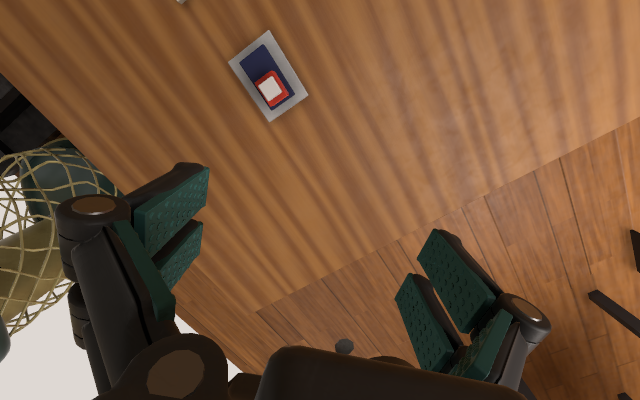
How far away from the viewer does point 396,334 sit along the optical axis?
179.9cm

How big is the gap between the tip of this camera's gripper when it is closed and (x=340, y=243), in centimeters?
47.4

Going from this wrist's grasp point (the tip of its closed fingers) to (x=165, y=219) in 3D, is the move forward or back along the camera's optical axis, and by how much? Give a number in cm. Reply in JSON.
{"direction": "back", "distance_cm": 4.5}

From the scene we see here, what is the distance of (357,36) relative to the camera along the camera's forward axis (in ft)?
1.428

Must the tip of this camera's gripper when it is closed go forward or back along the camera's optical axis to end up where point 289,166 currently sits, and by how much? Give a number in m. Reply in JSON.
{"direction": "forward", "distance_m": 0.391}

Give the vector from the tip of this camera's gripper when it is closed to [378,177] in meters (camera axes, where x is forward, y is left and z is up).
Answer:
(0.400, -0.125, 0.068)

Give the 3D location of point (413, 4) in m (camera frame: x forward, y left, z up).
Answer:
(0.417, -0.152, 0.318)

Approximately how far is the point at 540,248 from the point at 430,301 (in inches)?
74.20

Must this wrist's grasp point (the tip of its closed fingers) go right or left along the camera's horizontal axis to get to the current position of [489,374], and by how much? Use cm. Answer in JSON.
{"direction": "right", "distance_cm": 4.4}

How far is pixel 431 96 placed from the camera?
0.472 meters

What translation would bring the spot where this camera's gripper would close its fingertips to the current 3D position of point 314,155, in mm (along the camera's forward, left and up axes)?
(382, 8, 111)

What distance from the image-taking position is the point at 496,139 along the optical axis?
0.503 m

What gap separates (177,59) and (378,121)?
0.376m

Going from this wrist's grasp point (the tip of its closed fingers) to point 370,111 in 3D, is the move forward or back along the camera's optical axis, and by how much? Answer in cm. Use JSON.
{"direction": "forward", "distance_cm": 34.9}

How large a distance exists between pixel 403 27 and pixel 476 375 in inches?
19.92

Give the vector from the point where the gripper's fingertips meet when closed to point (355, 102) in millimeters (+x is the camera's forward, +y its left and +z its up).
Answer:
(342, -69, 203)

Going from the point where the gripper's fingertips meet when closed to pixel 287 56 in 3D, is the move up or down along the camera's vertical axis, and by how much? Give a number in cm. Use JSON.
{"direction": "up", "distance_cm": 27.2}

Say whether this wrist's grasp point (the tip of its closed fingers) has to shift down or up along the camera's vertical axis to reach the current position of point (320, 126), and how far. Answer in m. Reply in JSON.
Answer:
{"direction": "up", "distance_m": 0.163}

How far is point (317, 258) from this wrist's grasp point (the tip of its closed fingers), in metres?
0.495

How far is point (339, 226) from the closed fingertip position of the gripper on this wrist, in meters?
0.450
